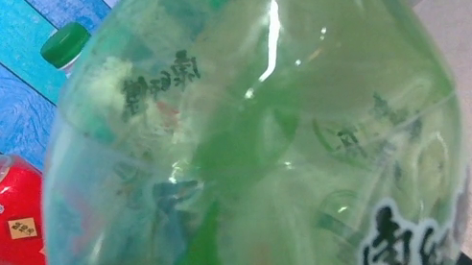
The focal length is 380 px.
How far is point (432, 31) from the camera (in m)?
0.365
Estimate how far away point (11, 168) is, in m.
0.237
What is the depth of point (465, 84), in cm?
29.9
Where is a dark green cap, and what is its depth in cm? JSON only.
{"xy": [65, 44], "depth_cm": 30.2}
